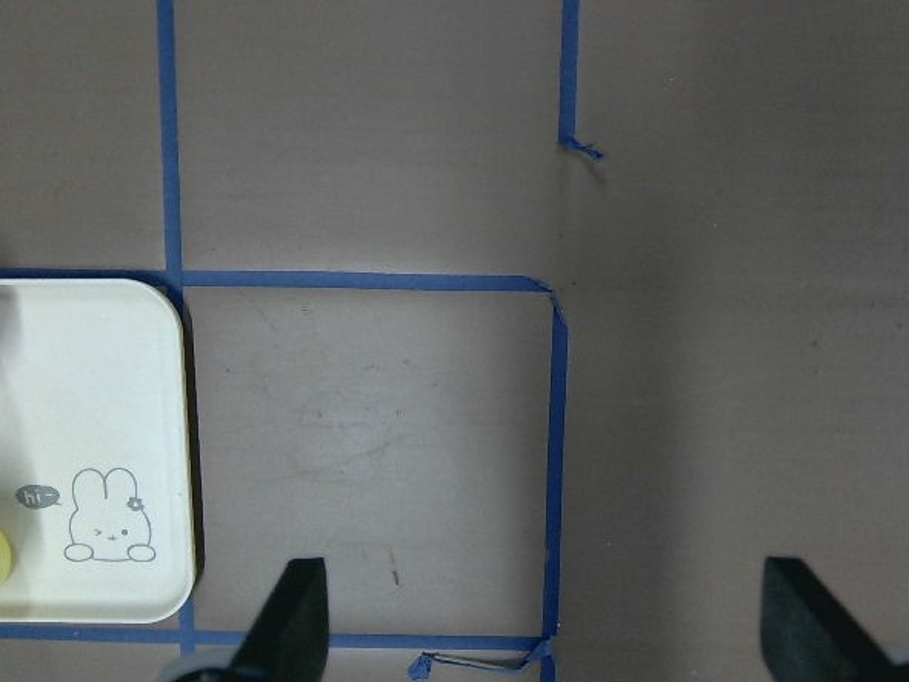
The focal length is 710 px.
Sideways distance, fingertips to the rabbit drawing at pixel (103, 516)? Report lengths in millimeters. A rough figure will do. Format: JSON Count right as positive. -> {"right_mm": -269}
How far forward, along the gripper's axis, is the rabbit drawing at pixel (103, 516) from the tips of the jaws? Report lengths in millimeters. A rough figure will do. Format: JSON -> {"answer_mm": 288}
